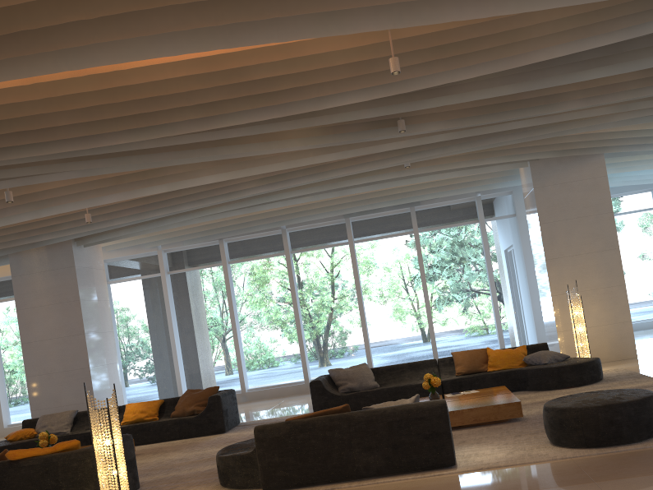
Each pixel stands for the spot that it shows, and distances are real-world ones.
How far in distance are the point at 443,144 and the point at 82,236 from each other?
6.44 m

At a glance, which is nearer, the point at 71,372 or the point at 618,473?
the point at 618,473

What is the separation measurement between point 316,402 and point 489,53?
5542 mm

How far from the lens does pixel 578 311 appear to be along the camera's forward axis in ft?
36.7

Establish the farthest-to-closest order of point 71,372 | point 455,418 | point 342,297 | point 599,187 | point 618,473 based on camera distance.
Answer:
point 342,297 > point 71,372 > point 599,187 > point 455,418 > point 618,473

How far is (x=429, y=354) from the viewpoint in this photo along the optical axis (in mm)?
15125

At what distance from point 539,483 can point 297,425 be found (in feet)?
6.76

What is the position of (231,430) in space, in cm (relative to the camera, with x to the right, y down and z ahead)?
(-143, 277, 1078)

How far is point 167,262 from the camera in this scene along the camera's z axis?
16060 mm

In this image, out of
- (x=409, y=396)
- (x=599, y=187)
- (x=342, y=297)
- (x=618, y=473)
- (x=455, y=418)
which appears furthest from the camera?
(x=342, y=297)

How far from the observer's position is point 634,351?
12053mm

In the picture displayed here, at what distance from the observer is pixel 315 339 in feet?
50.8

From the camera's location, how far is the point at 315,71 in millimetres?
7168

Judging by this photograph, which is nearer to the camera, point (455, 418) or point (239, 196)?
point (455, 418)

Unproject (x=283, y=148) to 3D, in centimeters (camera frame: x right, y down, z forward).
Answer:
(-51, -116, 896)

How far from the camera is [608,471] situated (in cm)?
509

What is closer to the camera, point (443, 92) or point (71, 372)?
point (443, 92)

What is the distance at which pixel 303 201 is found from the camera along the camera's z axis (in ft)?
41.7

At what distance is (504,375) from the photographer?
10.1 m

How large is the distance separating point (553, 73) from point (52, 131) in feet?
17.0

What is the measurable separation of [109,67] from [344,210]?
27.5 feet

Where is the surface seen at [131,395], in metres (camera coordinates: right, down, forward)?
(-4.29, 3.29, 15.92)

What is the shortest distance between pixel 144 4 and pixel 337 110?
3153mm
